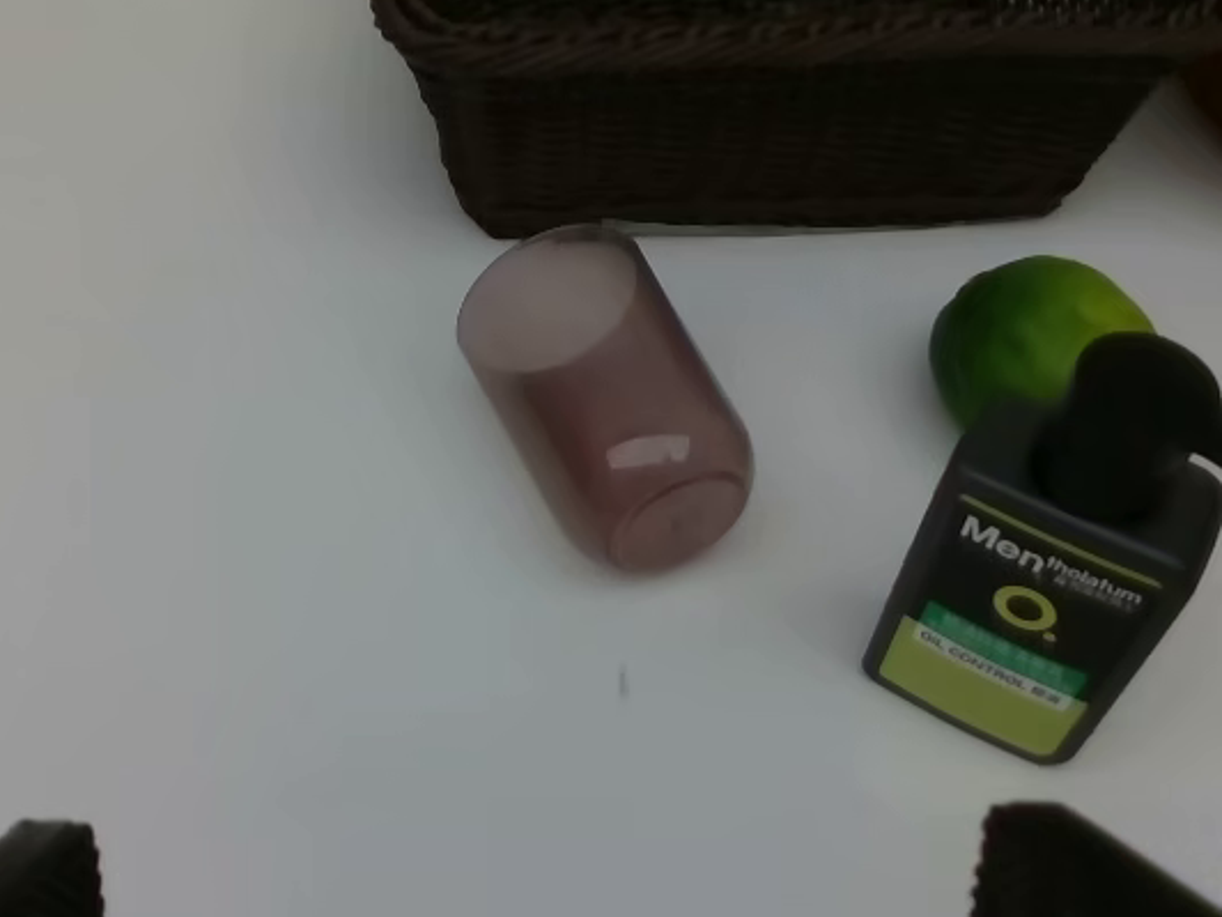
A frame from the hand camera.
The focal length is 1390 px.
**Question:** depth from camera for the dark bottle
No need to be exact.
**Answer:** 0.34 m.

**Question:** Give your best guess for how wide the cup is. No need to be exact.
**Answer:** 0.06 m.

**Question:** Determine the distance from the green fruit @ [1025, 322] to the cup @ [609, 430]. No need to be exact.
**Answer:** 0.14 m.

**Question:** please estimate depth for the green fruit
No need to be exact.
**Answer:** 0.44 m.

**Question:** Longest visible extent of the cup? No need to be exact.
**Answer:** 0.11 m.

